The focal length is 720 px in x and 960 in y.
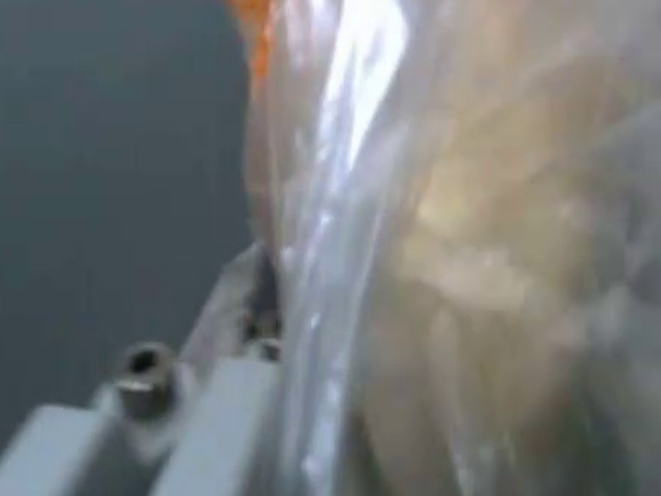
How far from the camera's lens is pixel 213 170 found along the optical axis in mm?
174

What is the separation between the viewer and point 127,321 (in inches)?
6.05

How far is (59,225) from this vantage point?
173 mm

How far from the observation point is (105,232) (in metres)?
0.170

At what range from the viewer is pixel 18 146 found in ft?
0.626

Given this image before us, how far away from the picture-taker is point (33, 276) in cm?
16.5

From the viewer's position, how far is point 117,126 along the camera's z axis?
189mm
